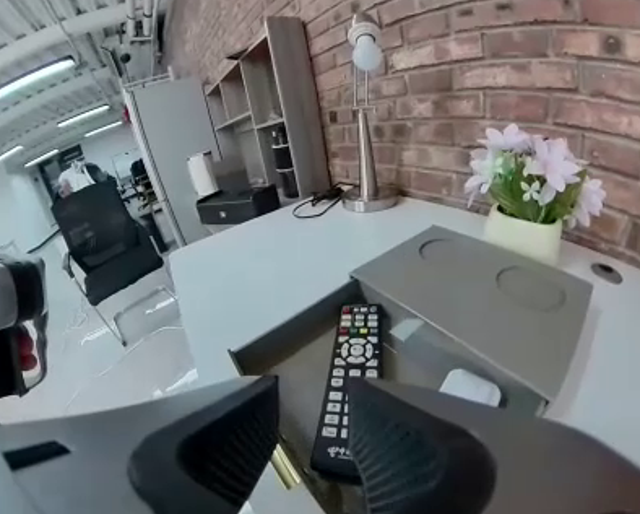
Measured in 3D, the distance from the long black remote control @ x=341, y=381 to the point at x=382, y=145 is 629 millimeters.
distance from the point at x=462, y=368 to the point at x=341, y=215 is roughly 459 millimeters
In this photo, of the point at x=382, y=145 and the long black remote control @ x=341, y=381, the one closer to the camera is the long black remote control @ x=341, y=381.
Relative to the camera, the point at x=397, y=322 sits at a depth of 267 millimeters.
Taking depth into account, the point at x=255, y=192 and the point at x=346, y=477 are 691 millimeters apart.
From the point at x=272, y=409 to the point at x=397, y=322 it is 201 millimeters.
